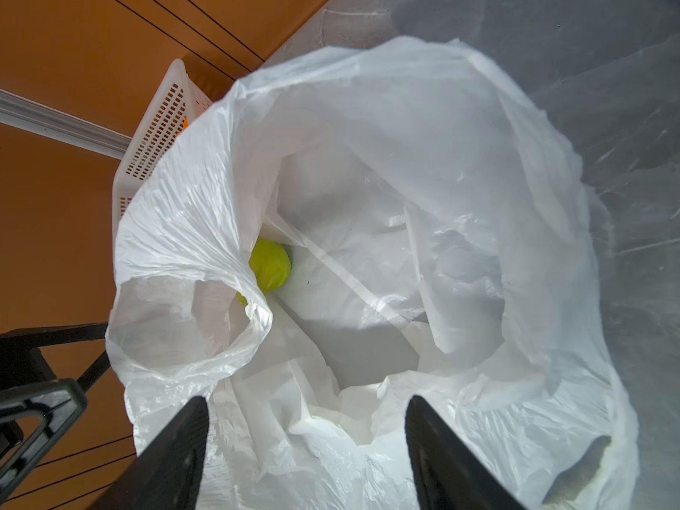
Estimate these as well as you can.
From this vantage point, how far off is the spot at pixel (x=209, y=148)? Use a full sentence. In camera coordinates, the spot at pixel (x=209, y=148) has a depth of 0.117 m.
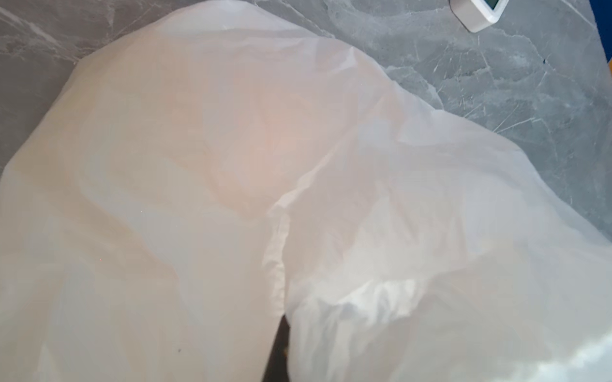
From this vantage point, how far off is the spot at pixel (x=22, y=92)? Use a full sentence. In camera coordinates, the spot at pixel (x=22, y=92) has a depth of 0.215 m.
